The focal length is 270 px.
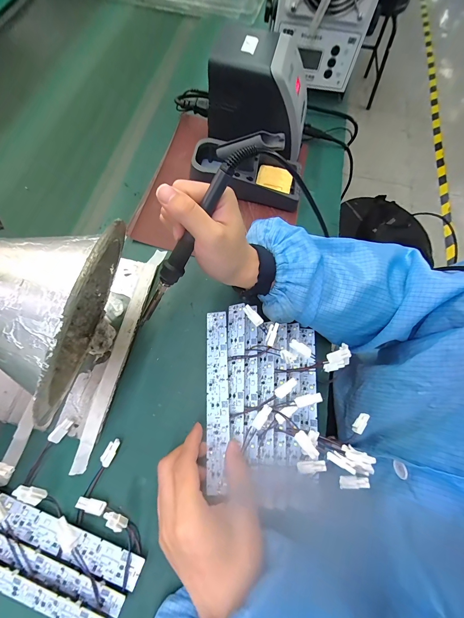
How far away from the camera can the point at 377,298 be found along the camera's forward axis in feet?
1.03

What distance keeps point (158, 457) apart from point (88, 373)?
0.403 ft

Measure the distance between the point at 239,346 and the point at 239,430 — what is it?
9.1 centimetres

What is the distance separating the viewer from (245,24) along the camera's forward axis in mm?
620

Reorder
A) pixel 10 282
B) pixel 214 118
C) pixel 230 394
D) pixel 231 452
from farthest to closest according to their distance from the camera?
pixel 214 118, pixel 230 394, pixel 231 452, pixel 10 282

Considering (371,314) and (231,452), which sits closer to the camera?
(231,452)

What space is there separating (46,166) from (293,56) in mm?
407

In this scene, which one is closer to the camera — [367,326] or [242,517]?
[242,517]

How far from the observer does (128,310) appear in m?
0.34

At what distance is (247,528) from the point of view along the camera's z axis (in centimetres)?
22.8

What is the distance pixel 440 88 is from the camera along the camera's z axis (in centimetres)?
188.7

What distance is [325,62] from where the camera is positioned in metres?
0.48

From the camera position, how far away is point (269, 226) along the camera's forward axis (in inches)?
12.83

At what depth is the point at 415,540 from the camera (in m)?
0.27

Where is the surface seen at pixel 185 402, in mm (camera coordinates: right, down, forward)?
(-53, 108, 313)

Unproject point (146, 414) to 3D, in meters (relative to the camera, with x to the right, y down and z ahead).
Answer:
(-0.096, 0.118, 0.303)

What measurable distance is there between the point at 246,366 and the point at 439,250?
1.49m

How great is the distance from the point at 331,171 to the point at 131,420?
1.638 feet

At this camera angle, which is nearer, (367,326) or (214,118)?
(367,326)

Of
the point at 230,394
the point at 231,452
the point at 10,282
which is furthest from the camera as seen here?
the point at 230,394

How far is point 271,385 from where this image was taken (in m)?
0.31

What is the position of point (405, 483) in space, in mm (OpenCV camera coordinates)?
(182, 184, 286)

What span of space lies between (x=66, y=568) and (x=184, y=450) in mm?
142
